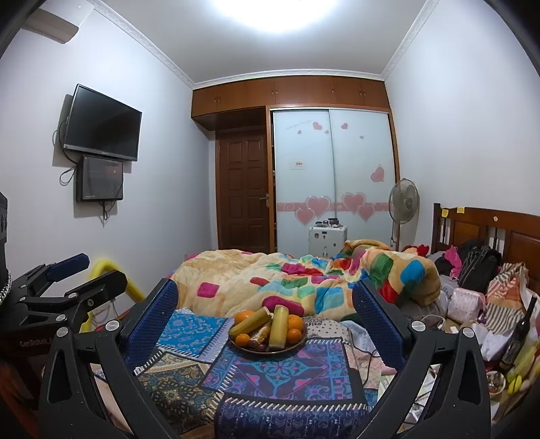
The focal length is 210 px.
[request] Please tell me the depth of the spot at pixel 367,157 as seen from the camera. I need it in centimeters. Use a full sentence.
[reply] The estimated depth of the spot at pixel 367,157 from the camera is 211.6 cm.
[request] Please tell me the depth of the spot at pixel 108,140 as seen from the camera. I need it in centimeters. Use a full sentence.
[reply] The estimated depth of the spot at pixel 108,140 from the camera is 106.7 cm.
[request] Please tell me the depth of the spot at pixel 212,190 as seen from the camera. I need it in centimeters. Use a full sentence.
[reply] The estimated depth of the spot at pixel 212,190 from the camera is 310.6 cm.
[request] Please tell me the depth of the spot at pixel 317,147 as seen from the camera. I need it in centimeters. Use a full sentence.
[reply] The estimated depth of the spot at pixel 317,147 from the camera is 222.6 cm.
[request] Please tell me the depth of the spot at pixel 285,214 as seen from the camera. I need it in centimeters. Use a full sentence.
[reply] The estimated depth of the spot at pixel 285,214 from the camera is 237.7 cm.
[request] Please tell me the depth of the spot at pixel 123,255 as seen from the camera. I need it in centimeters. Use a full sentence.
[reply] The estimated depth of the spot at pixel 123,255 from the camera is 136.3 cm.
